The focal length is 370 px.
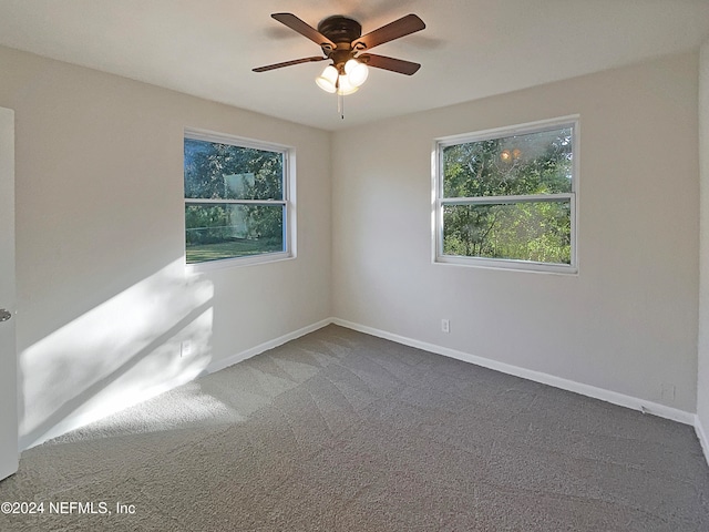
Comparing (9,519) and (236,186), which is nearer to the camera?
(9,519)

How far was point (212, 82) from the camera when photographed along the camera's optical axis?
2.83 meters

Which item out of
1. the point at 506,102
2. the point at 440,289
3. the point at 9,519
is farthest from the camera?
the point at 440,289

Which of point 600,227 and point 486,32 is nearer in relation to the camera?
point 486,32

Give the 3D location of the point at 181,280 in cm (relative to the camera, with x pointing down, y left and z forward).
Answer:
(13, 146, 316)

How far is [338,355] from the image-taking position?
3.78m

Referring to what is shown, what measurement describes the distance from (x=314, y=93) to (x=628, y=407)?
3429 mm

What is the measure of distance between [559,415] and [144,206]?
3.43 m

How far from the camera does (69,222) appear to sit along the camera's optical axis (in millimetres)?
2475

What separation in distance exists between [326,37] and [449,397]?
102 inches

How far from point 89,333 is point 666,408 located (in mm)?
4050

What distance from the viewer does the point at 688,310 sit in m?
2.48

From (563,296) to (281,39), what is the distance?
275 cm

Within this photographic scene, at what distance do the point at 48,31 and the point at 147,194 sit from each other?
1118 mm

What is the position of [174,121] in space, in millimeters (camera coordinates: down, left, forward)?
(-1171, 1458, 3027)

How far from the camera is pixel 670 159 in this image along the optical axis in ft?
8.15

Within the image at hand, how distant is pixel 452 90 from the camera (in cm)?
307

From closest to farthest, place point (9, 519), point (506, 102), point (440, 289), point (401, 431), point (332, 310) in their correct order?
1. point (9, 519)
2. point (401, 431)
3. point (506, 102)
4. point (440, 289)
5. point (332, 310)

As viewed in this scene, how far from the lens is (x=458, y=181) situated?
367 centimetres

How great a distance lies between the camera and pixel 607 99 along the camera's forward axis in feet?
8.87

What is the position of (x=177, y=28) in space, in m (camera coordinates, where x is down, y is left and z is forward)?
(-1.30, 0.97, 2.05)

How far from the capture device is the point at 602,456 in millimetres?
2197

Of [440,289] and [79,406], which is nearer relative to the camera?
[79,406]
